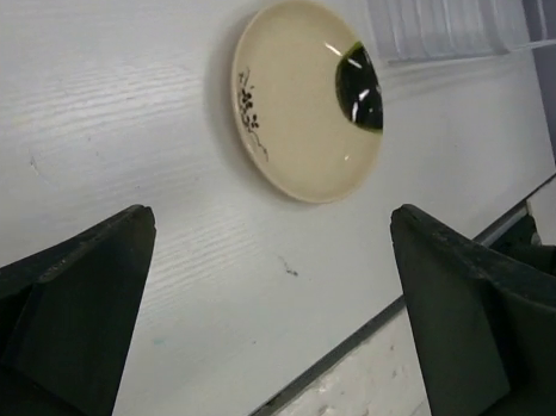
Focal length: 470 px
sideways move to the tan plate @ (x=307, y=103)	19 mm to the right.
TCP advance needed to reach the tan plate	179 mm.
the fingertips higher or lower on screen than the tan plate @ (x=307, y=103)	Lower.
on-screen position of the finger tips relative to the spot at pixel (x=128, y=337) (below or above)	Above.
